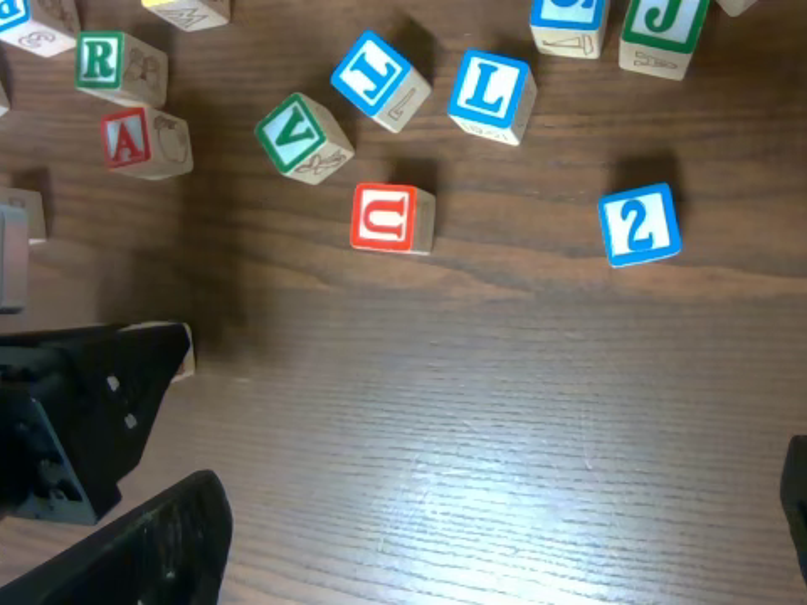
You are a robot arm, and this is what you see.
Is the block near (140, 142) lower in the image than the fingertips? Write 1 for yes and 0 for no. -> 0
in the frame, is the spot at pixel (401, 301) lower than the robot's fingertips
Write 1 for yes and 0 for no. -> 0
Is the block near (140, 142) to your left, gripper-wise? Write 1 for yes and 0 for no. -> 1
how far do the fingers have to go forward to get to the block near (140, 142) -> 213 mm
